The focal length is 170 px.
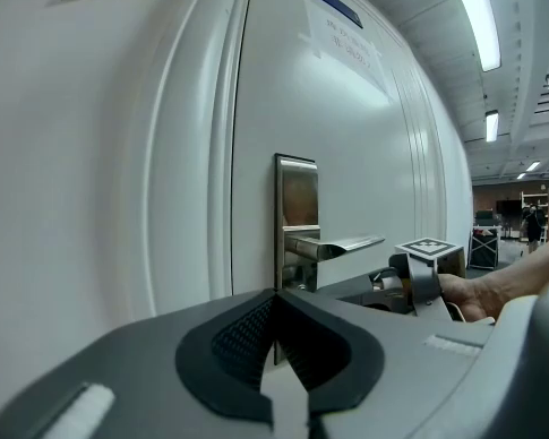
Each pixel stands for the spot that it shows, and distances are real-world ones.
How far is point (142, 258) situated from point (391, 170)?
0.510 m

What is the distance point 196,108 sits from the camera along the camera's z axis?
0.159m

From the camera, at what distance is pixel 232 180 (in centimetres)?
19.8

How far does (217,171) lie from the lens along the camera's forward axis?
0.604ft

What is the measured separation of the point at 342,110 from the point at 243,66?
0.202 meters

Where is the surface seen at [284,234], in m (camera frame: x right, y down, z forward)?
(0.013, 0.020, 0.223)

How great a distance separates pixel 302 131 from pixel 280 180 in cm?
9.4

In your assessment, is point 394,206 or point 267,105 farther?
point 394,206

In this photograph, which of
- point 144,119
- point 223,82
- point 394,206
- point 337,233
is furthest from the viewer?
point 394,206

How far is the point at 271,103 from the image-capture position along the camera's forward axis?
0.216 meters

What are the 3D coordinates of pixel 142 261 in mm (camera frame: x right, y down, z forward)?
(-125, 42, 137)

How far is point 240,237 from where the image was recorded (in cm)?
20.6

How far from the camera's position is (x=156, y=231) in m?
0.145

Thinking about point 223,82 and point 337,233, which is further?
point 337,233

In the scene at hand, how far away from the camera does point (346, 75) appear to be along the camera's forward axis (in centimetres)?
29.8

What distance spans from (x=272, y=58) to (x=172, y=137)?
21.6 cm

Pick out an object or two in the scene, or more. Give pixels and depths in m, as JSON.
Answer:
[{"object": "lock plate", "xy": [298, 204], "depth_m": 0.232}]

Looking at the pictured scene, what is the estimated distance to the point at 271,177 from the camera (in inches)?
8.66
